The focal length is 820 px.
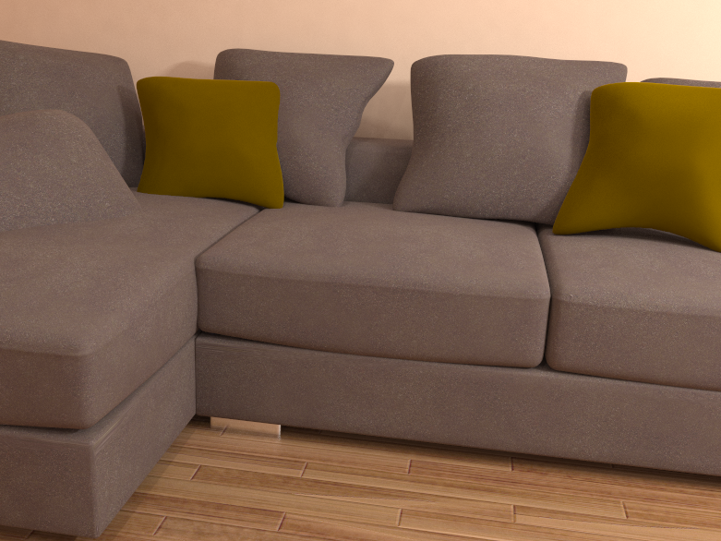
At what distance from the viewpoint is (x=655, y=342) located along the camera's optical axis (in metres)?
2.16

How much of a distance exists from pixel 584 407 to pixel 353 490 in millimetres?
669

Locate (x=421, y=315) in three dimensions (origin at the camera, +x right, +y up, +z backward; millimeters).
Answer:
(166, -122, -2241)

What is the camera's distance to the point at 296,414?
239cm

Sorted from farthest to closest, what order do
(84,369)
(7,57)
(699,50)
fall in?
(699,50) → (7,57) → (84,369)

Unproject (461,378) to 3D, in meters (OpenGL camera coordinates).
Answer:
(0.28, -0.30, -2.28)

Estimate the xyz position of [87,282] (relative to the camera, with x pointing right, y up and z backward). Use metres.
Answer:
(-0.67, -0.03, -1.99)

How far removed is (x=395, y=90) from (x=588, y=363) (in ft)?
5.66

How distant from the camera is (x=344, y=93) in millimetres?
3106

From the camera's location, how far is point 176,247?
2.36 meters

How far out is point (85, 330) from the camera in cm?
177

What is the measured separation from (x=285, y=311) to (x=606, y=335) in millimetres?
867

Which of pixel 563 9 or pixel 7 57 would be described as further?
pixel 563 9

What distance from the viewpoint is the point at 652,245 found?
8.38 ft

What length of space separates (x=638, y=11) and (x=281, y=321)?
6.67ft

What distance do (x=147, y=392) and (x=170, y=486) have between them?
0.29 metres

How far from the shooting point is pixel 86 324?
1.79 meters

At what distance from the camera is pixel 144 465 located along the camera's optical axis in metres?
2.07

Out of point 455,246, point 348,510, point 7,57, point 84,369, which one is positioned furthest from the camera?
point 7,57

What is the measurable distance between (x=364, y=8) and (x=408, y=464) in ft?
6.56

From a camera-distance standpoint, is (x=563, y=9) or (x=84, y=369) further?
(x=563, y=9)

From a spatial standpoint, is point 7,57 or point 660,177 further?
point 7,57

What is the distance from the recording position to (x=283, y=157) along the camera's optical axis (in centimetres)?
305
